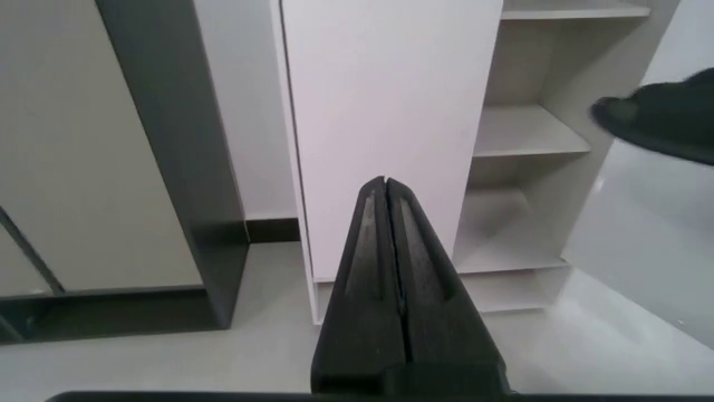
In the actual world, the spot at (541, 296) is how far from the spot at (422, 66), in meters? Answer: 0.613
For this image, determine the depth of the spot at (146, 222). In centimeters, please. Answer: 57.1
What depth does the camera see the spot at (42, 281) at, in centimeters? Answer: 63.6
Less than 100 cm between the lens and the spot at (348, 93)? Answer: yes
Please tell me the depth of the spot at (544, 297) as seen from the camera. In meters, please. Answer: 0.812
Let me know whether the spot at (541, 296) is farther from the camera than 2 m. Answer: no
